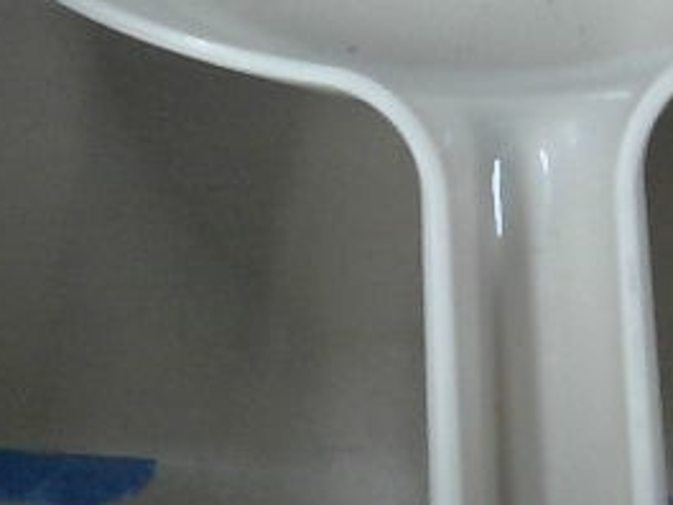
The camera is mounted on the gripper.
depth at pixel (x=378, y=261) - 22 centimeters
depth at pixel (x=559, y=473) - 15 centimeters
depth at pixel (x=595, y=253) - 15 centimeters
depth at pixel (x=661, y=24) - 21 centimeters
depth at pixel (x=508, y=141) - 16 centimeters
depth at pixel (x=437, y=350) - 15 centimeters
